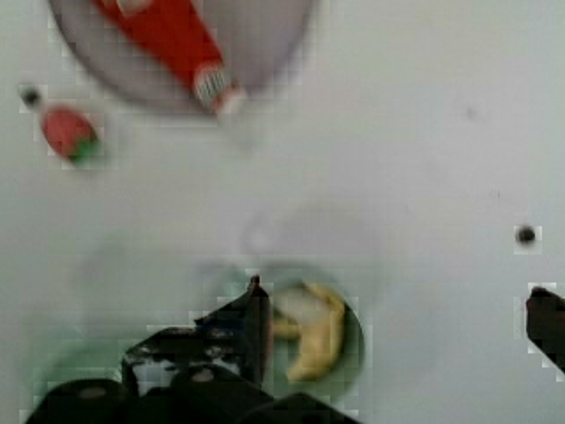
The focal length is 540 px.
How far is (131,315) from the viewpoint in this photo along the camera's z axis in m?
0.53

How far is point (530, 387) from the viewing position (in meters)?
0.54

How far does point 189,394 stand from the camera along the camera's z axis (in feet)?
0.32

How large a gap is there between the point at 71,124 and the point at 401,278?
35.3 centimetres

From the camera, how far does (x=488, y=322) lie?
1.764 ft

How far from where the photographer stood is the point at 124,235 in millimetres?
533

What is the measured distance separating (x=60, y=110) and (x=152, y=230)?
14.6cm

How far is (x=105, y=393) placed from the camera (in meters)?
0.10

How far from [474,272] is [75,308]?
0.39m

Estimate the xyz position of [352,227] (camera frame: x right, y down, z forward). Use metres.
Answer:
(0.069, 0.015, 0.537)

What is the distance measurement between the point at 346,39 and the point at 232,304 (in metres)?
0.46

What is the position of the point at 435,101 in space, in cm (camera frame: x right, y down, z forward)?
(15.3, -11.1, 54.4)

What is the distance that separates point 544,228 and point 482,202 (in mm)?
66

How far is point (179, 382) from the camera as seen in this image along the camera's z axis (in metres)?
0.10

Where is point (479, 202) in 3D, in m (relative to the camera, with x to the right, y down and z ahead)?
(0.196, -0.010, 0.540)

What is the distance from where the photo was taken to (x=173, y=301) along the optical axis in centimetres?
53.2

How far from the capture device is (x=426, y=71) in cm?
54.6

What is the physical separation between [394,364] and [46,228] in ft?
1.19
